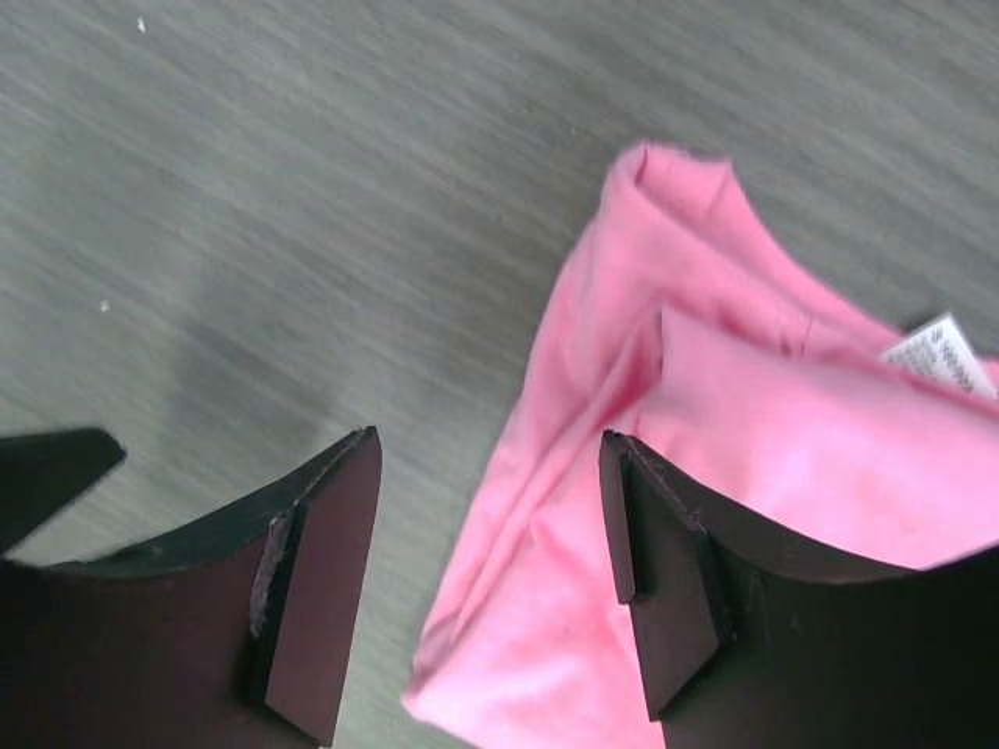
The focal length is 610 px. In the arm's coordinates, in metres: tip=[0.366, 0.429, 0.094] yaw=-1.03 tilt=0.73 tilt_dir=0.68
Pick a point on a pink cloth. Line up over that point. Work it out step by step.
Pink cloth: pixel (689, 339)
Where the gripper would land: (515, 400)
Error right in the picture ~ 0.051 m
Error up in the picture ~ 0.025 m
Picture right, in the arm's axes = (cos(yaw), sin(yaw)) = (cos(-1.03), sin(-1.03)) = (0.515, -0.857)
Picture up, in the arm's axes = (-sin(yaw), cos(yaw)) = (0.857, 0.515)
Move = error right * picture right + error up * picture up = 0.051 * (0.515, -0.857) + 0.025 * (0.857, 0.515) = (0.048, -0.031) m
Goal = tip + move = (0.366, 0.429) + (0.048, -0.031) = (0.414, 0.398) m
Length of the move = sqrt(0.048**2 + (-0.031)**2) = 0.057 m
Lined up to begin with (within 0.02 m)? 0.057 >= 0.02, so no
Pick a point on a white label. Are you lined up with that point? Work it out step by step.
White label: pixel (934, 351)
Where the gripper would land: (515, 400)
Error right in the picture ~ 0.134 m
Error up in the picture ~ 0.020 m
Picture right, in the arm's axes = (cos(yaw), sin(yaw)) = (cos(-1.03), sin(-1.03)) = (0.515, -0.857)
Picture up, in the arm's axes = (-sin(yaw), cos(yaw)) = (0.857, 0.515)
Move = error right * picture right + error up * picture up = 0.134 * (0.515, -0.857) + 0.020 * (0.857, 0.515) = (0.086, -0.105) m
Goal = tip + move = (0.366, 0.429) + (0.086, -0.105) = (0.452, 0.324) m
Length of the move = sqrt(0.086**2 + (-0.105)**2) = 0.136 m
Lined up (within 0.02 m)? 0.136 >= 0.02, so no
